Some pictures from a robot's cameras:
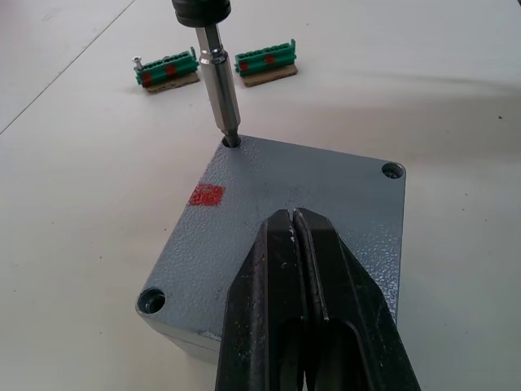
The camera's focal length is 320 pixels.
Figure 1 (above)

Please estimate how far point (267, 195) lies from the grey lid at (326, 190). 2.1 cm.
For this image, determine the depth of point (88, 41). 31.9 cm.
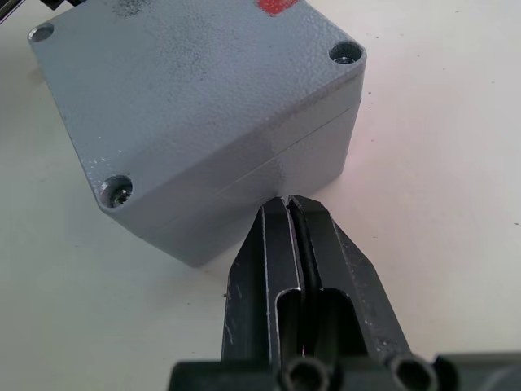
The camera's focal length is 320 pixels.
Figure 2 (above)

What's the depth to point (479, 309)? 10.1 cm.
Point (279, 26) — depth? 8.1 cm.
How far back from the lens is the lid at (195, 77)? 7.8 cm.
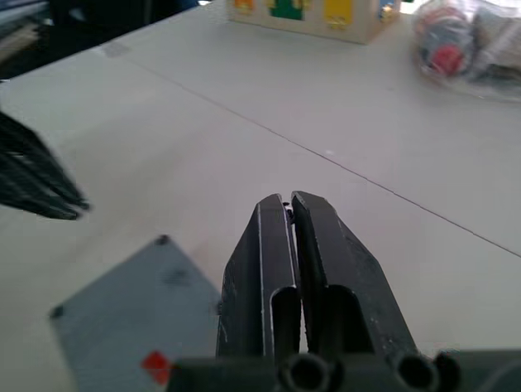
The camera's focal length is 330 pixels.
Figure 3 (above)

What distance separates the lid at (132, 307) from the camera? 16.5 cm.
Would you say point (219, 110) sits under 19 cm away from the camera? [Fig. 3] Nope.
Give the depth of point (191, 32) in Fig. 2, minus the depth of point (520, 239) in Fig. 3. -14.2 cm.
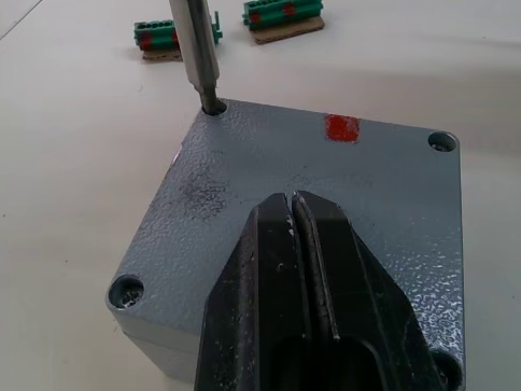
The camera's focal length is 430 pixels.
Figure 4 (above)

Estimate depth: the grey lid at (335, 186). 11.4 cm.
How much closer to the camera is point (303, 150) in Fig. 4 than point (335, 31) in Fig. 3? 40.9 cm.
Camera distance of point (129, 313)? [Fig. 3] 16.3 cm.
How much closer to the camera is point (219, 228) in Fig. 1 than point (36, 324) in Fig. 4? 5.0 cm.
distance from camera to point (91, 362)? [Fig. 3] 14.8 cm.
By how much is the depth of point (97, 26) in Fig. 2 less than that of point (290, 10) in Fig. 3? 46.3 cm.
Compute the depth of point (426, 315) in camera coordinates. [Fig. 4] 9.2 cm.
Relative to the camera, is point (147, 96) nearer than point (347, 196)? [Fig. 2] Yep.
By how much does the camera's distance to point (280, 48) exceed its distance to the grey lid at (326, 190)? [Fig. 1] 13.0 cm.
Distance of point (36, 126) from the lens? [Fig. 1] 24.3 cm.
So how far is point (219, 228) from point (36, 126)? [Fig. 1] 21.6 cm.
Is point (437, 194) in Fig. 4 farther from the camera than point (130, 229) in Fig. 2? Yep.
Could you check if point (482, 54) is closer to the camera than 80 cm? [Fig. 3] Yep.
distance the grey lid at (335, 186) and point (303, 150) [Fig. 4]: 1.5 cm.
